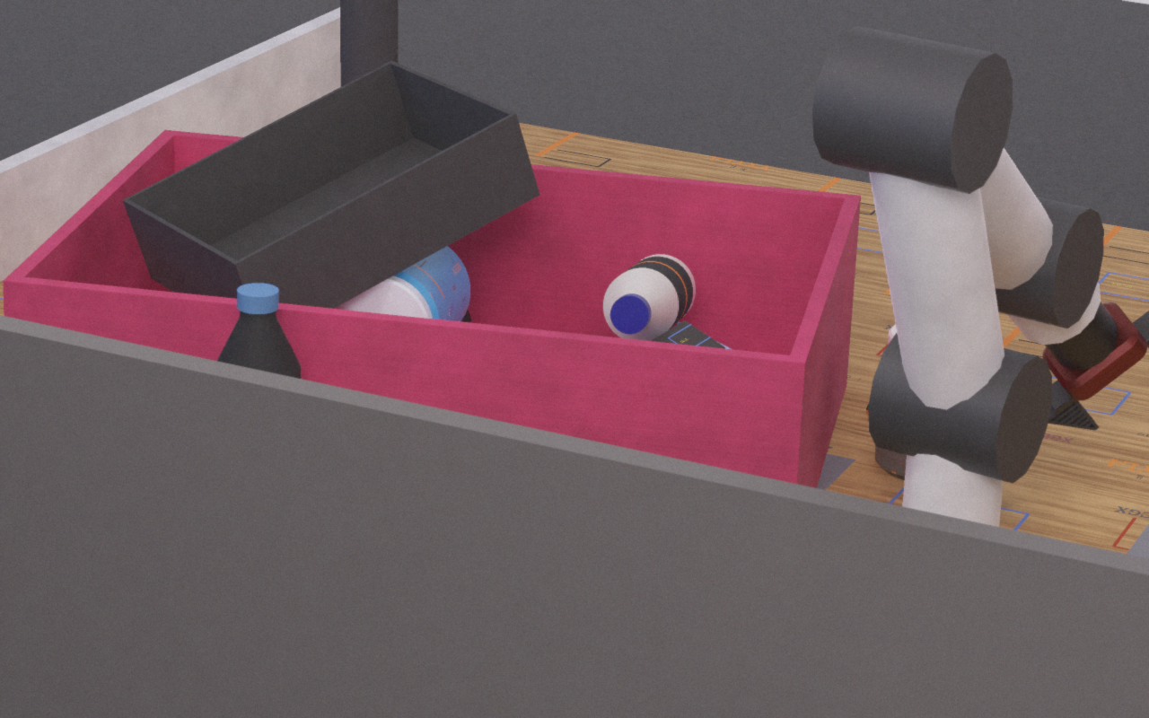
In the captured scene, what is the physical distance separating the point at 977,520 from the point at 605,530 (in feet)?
1.534

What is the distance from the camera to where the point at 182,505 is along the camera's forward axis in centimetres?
188.3

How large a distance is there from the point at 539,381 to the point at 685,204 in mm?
391

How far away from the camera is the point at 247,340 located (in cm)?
229.2

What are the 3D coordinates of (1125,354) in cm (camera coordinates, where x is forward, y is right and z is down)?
(237.0, 41.0, -0.4)

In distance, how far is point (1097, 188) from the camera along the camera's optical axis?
18.172 feet

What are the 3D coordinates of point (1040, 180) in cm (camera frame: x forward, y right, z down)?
(556.9, 81.5, -31.1)

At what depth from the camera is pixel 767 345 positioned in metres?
2.692

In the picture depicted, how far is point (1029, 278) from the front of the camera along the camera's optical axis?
225.3 centimetres

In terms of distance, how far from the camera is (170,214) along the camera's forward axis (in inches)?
99.54

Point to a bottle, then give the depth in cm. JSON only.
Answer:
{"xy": [649, 298], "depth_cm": 245.7}

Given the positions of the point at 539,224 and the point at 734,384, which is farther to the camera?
the point at 539,224

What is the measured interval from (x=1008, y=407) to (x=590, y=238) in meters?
0.657

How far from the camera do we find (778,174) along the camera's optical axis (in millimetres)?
3249

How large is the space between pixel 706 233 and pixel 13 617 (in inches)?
34.55

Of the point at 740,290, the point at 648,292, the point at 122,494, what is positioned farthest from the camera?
the point at 740,290

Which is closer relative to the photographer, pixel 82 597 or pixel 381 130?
pixel 82 597

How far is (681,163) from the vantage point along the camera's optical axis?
10.729ft
